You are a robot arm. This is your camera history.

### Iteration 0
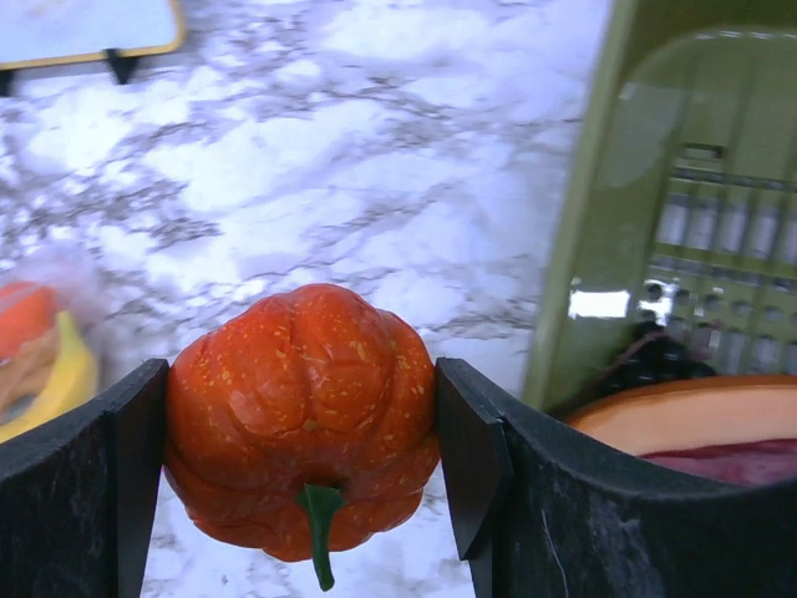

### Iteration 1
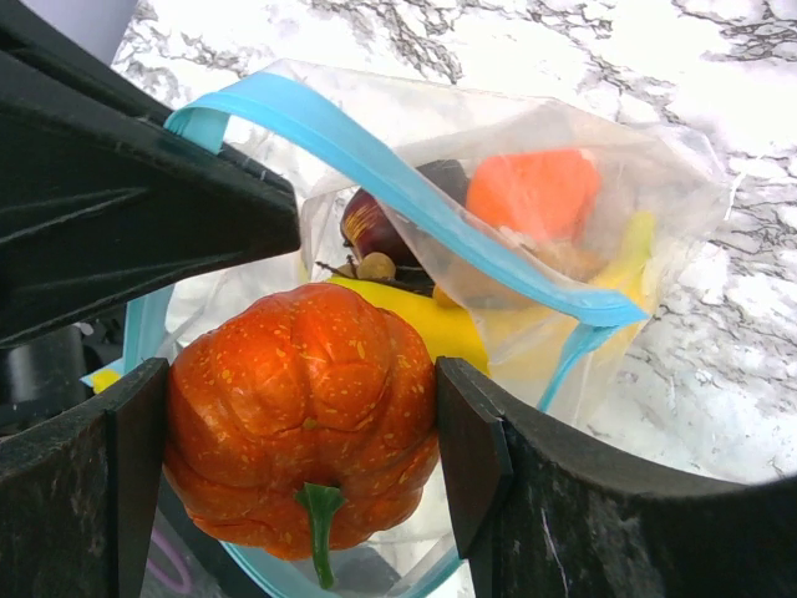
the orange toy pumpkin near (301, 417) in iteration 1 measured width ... 6.3 cm
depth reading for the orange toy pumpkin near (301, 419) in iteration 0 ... 11.3 cm
